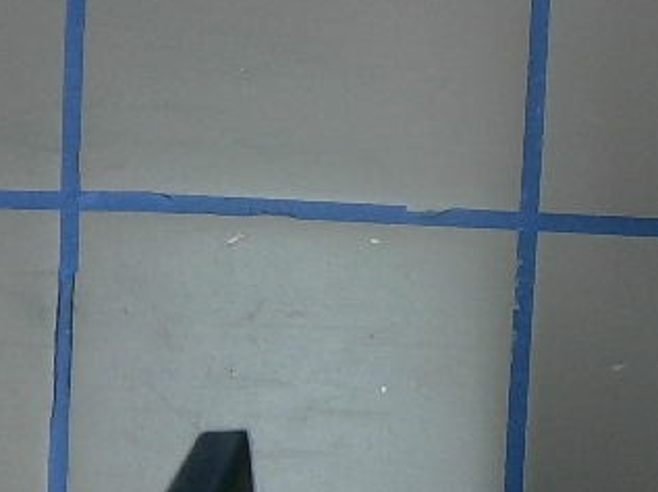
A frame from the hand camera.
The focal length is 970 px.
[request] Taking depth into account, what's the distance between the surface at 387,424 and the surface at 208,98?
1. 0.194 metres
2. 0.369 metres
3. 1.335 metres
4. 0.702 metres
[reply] 1.
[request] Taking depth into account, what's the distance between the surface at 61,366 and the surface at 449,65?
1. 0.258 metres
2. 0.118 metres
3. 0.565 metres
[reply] 1.
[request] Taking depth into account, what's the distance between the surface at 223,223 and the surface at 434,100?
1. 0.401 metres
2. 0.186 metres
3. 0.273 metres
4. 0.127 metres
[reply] 4.
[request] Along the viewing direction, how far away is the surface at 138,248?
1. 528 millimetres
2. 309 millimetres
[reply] 1.
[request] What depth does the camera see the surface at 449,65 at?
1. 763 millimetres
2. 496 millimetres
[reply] 2.
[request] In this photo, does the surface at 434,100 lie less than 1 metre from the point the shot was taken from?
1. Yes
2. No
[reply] 1.
